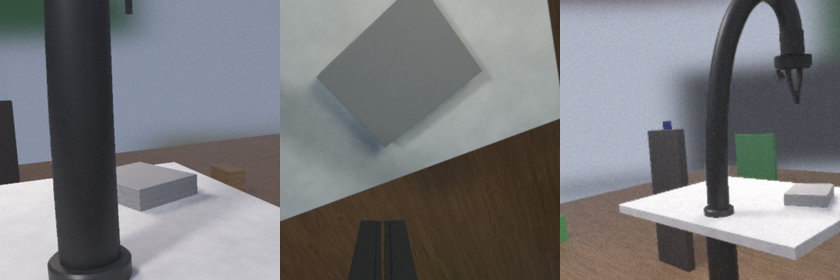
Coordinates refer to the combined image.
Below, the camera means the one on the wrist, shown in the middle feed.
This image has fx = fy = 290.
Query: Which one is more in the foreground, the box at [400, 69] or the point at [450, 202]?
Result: The box at [400, 69]
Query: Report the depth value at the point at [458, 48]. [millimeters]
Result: About 344 mm
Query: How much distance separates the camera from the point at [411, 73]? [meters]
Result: About 0.348 m
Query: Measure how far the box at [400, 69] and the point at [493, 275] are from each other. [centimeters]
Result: About 178.5 cm
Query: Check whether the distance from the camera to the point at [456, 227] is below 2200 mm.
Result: Yes
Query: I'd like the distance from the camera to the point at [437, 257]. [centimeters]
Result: About 168.9 cm
